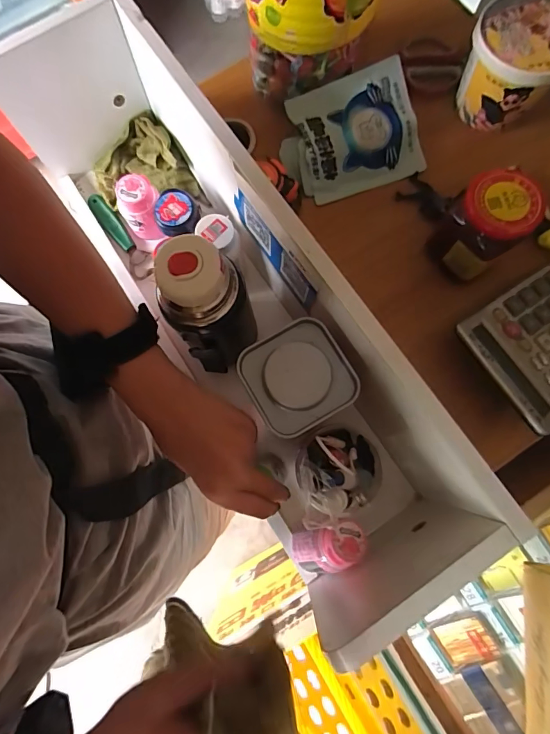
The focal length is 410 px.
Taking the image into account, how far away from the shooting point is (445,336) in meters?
0.461

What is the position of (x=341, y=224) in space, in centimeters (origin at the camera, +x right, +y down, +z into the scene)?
(7.9, -17.2, 49.5)

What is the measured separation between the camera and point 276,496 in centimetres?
33.5

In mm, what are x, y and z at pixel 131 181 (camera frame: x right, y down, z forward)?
(-157, -204, 442)

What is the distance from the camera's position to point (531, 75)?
1.388ft

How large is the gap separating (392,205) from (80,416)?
16.11 inches

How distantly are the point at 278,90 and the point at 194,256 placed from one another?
0.314 metres

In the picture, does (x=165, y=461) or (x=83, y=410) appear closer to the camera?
(x=83, y=410)

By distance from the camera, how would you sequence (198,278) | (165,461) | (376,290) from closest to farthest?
(198,278) → (165,461) → (376,290)

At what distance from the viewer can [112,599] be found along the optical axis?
0.326 metres

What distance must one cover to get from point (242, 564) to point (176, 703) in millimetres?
1007

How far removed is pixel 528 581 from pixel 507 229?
30.1cm

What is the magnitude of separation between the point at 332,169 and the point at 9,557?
47.4 centimetres

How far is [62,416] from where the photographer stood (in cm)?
31.1

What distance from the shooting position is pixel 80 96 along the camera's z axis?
45.0cm

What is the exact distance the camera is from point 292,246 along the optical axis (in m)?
0.341

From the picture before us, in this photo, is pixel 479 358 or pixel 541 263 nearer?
pixel 479 358

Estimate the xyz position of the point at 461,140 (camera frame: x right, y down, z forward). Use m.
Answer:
(0.233, -0.285, 0.518)

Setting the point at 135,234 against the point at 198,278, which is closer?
the point at 198,278

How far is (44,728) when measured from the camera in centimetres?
27.0

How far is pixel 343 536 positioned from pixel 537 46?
0.520 metres

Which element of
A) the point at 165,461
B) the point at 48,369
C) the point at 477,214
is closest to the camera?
the point at 48,369

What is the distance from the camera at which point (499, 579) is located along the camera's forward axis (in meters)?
0.568
